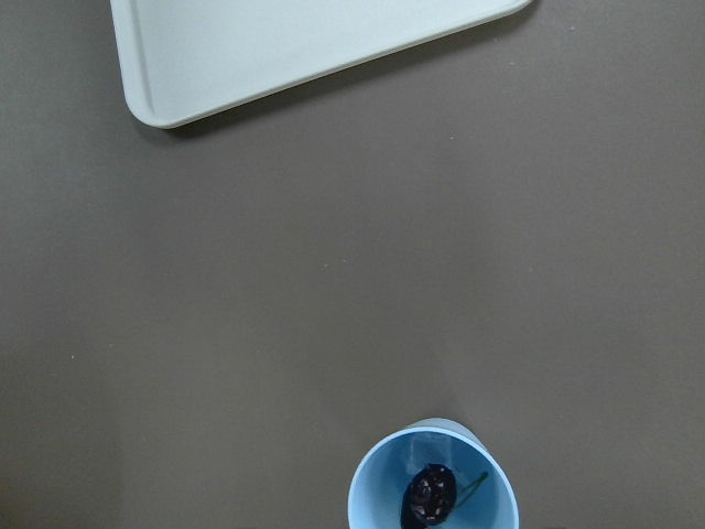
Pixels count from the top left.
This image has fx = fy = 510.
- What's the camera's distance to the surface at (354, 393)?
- 0.328 m
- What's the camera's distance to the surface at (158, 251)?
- 0.371 m
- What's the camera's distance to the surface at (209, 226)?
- 0.364 m
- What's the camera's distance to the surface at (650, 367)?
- 0.293 m
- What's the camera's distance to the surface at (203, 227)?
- 0.365 m
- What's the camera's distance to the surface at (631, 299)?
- 0.299 m
